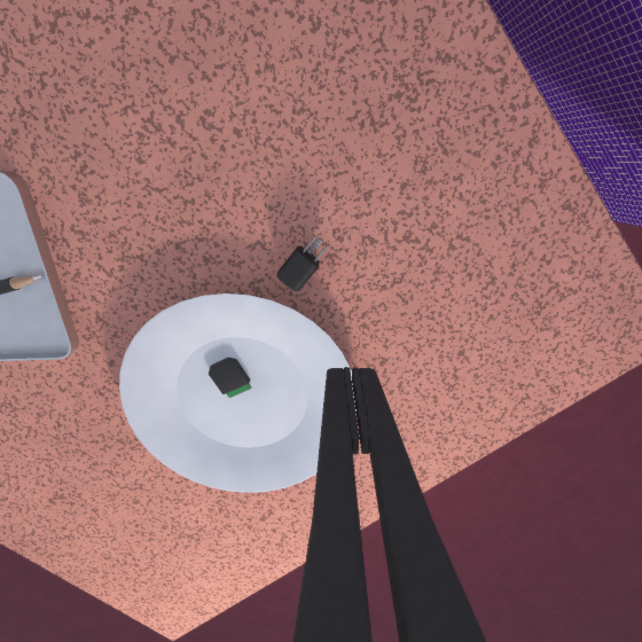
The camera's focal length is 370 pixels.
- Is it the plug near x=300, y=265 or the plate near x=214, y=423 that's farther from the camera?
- The plate
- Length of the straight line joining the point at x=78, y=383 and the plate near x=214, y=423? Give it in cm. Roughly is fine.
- 15 centimetres
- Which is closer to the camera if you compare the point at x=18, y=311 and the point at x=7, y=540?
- The point at x=18, y=311
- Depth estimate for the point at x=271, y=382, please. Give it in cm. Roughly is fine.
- 39 centimetres
